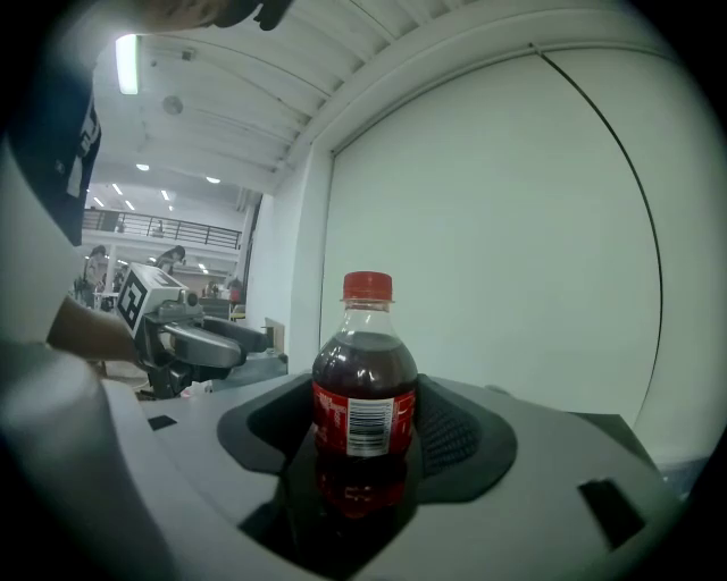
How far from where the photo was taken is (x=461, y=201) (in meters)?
0.589

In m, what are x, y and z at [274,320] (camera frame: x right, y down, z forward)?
(-0.778, 0.252, 1.371)

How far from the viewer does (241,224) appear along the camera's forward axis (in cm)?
540.4

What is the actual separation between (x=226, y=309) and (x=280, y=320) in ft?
4.635

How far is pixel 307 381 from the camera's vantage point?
85 millimetres

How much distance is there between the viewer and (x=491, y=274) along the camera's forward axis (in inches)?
20.14

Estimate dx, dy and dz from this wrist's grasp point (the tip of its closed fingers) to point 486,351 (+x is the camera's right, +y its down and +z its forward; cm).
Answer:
(42.5, 15.3, 39.4)

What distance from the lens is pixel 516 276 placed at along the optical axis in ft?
1.483

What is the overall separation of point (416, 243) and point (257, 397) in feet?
2.541

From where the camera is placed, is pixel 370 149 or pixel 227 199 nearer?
pixel 370 149

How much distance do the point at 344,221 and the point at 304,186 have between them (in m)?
0.484

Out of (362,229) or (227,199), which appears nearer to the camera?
(362,229)

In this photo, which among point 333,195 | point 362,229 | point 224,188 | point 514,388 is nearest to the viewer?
point 514,388

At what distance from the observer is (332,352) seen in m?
0.083

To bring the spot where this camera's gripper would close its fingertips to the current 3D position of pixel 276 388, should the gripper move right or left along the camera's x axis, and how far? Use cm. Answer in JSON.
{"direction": "left", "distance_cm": 3.4}

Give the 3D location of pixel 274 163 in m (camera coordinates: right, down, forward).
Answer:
(-1.140, -1.610, 1.731)

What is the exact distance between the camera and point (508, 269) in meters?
0.471

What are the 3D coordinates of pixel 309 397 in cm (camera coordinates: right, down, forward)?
(-3.0, 5.8, 8.3)

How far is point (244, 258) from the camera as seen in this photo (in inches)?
204.04

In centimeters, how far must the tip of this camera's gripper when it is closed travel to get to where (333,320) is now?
106.5

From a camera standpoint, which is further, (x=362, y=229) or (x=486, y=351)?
(x=362, y=229)

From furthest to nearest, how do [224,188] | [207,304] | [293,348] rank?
[224,188]
[207,304]
[293,348]

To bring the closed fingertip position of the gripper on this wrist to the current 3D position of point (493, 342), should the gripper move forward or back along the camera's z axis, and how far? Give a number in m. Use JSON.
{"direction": "forward", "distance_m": 0.382}

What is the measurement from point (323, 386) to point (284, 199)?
6.523 feet

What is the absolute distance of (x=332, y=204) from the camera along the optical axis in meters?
1.279

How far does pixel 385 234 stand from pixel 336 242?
44.5 cm

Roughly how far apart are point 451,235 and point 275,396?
72.7cm
